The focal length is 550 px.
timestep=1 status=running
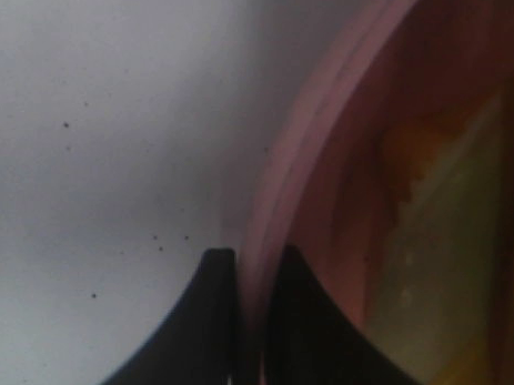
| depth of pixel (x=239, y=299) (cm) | 11 |
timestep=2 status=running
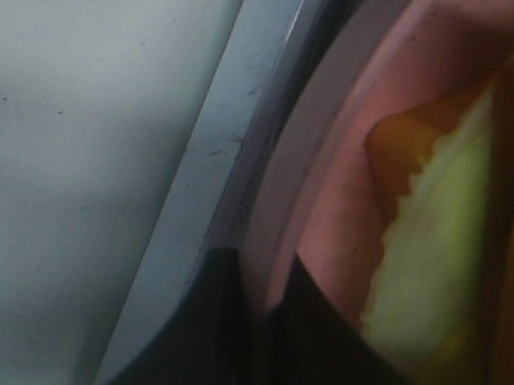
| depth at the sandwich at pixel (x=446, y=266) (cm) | 12 |
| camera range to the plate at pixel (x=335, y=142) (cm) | 8 |
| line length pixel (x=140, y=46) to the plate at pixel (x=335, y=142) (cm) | 12 |
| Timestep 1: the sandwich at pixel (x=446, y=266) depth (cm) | 11 |
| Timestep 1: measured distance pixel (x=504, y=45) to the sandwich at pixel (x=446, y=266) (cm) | 5 |
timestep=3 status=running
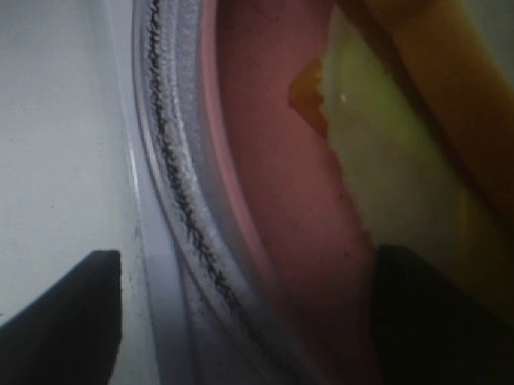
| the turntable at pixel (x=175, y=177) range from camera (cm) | 14 |
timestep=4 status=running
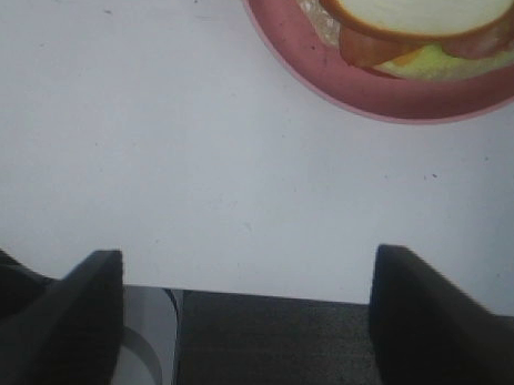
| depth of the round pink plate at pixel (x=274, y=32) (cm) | 30 |
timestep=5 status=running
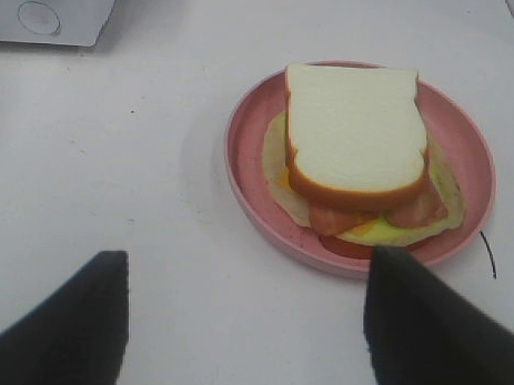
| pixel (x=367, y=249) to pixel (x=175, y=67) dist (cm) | 25 |
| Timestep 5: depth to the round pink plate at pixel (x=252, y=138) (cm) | 45 |
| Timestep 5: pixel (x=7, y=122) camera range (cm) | 47 |
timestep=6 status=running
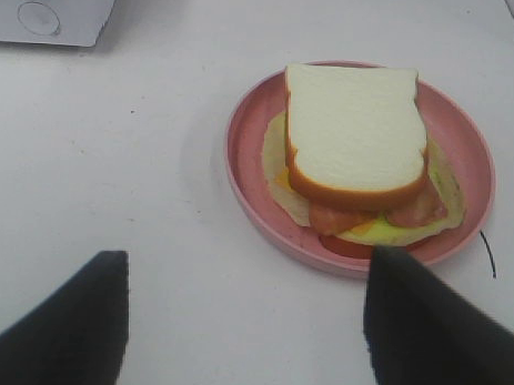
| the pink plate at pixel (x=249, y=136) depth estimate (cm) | 45 |
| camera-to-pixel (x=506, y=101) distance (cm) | 52 |
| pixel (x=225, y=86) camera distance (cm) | 51 |
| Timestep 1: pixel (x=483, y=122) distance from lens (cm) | 10 |
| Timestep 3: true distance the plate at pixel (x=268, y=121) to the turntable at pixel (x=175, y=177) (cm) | 3 |
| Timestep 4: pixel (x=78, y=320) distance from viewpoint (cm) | 9 |
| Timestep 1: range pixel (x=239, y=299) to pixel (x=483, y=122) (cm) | 6 |
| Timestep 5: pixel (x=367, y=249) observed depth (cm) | 40 |
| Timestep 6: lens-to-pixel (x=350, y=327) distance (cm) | 38 |
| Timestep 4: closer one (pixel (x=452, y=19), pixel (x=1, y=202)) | pixel (x=452, y=19) |
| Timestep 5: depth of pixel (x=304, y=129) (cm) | 41 |
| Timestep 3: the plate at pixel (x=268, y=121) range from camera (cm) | 15 |
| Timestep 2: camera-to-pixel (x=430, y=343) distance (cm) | 12 |
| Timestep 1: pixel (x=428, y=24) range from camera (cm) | 11 |
